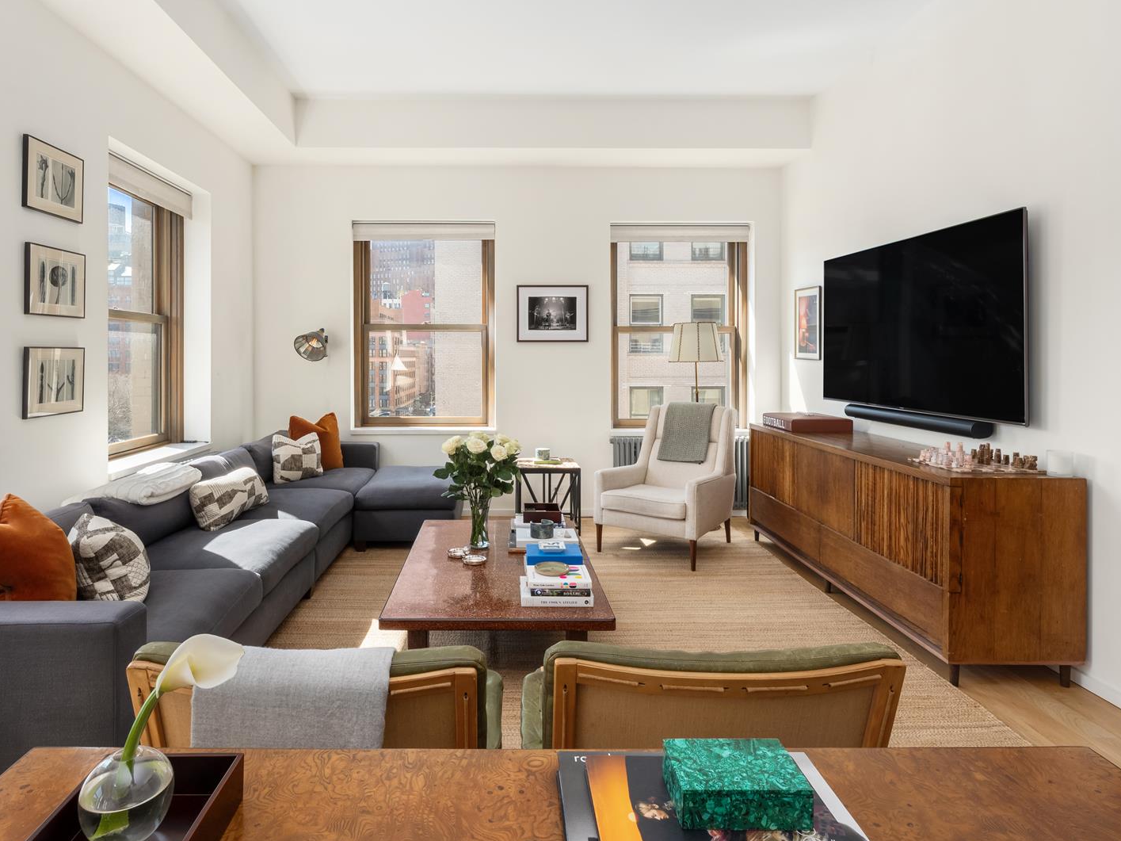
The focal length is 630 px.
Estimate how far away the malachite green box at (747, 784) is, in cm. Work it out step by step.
Opposite edges: (665, 786), (812, 787)
Actual size ≈ 20.7 cm
Size in pixels = sqrt((812 - 665)^2 + (787 - 786)^2) = 147 px
Distance = focal length * actual size / size in pixels = 630 * 20.7 / 147 = 88.7 cm
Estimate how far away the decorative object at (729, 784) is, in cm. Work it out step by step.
Opposite edges: (665, 785), (811, 785)
Actual size ≈ 20.6 cm
Size in pixels = 811 - 665 = 146 px
Distance = focal length * actual size / size in pixels = 630 * 20.6 / 146 = 88.9 cm
